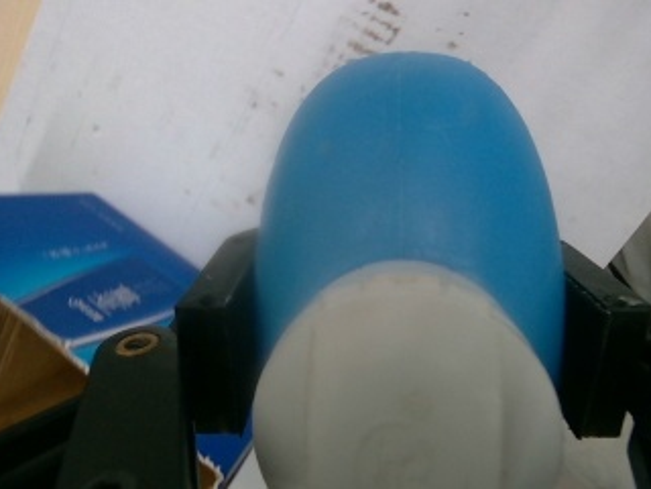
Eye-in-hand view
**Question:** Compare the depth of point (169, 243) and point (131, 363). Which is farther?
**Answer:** point (169, 243)

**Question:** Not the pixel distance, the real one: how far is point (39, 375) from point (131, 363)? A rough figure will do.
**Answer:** roughly 31 cm

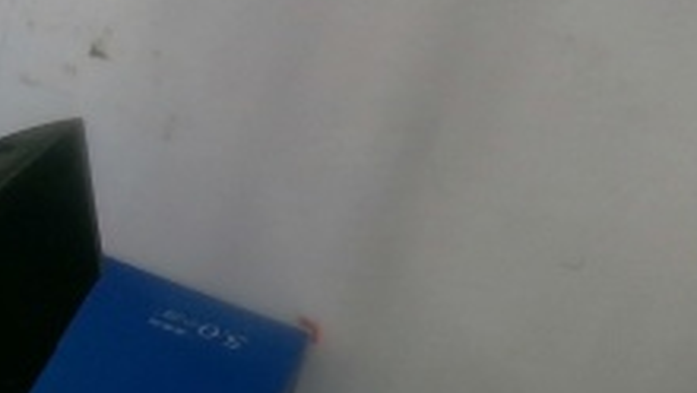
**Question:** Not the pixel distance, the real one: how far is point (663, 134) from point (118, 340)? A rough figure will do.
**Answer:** roughly 20 cm

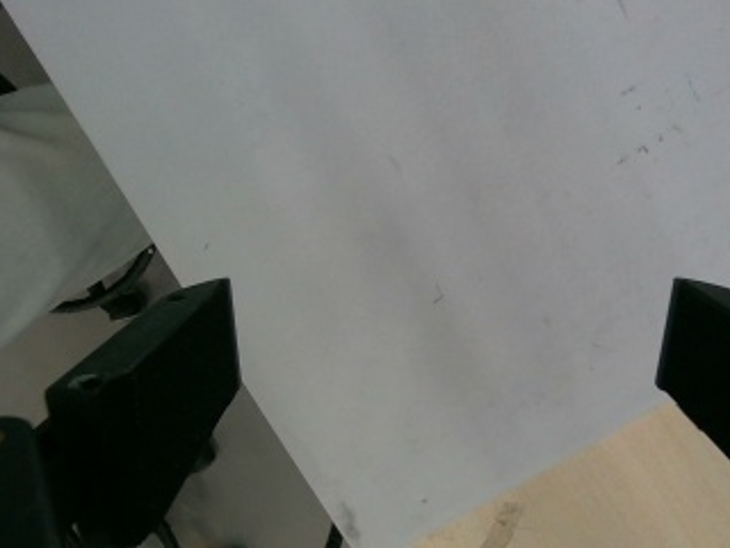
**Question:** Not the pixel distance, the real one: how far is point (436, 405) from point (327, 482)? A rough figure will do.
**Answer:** roughly 7 cm

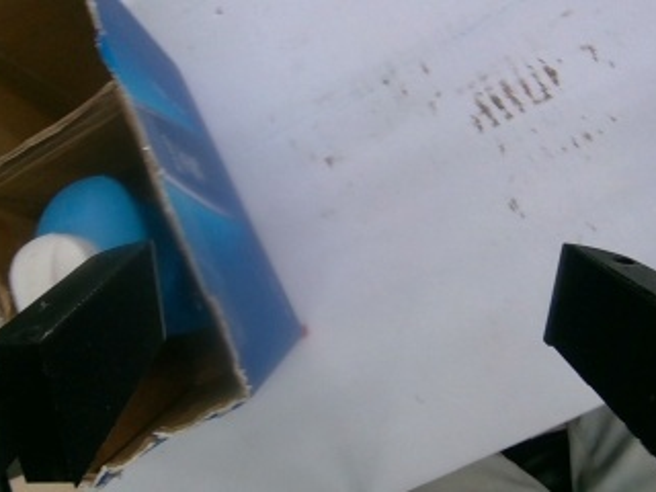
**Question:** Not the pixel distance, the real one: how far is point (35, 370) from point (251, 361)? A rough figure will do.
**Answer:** roughly 15 cm

